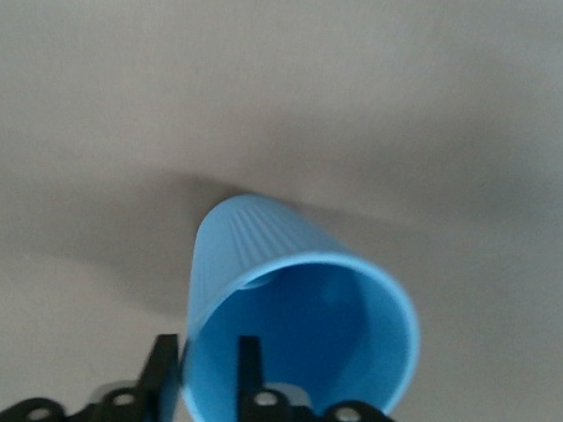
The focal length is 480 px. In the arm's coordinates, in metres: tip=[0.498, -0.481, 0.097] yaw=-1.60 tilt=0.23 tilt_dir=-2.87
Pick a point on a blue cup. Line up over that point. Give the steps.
Blue cup: pixel (333, 321)
Where the gripper would land: (206, 383)
Gap right in the picture ~ 0.055 m
Gap up in the picture ~ -0.002 m
Picture right, in the arm's axes = (cos(yaw), sin(yaw)) = (cos(-1.60), sin(-1.60)) = (-0.029, -1.000)
Picture up, in the arm's axes = (-sin(yaw), cos(yaw)) = (1.000, -0.029)
Move = gap right * picture right + gap up * picture up = 0.055 * (-0.029, -1.000) + (-0.002) * (1.000, -0.029) = (-0.004, -0.055) m
Goal = tip + move = (0.498, -0.481) + (-0.004, -0.055) = (0.494, -0.536) m
Distance to move = sqrt((-0.004)**2 + (-0.055)**2) = 0.055 m
Lined up to begin with (within 0.02 m)? 0.055 >= 0.02, so no
